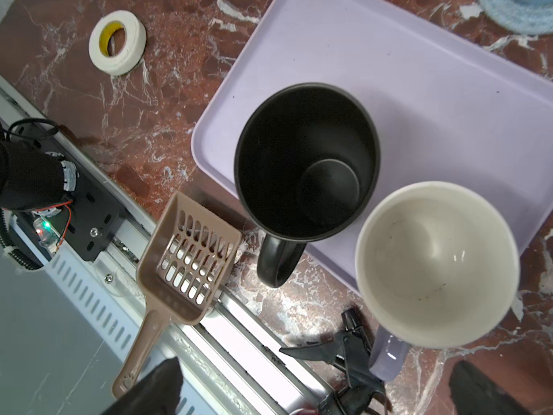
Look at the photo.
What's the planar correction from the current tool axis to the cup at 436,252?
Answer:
Right: 0.108 m, then down: 0.042 m.
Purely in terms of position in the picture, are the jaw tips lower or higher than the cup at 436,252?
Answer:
Lower.
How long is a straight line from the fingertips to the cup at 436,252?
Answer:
0.175 m.
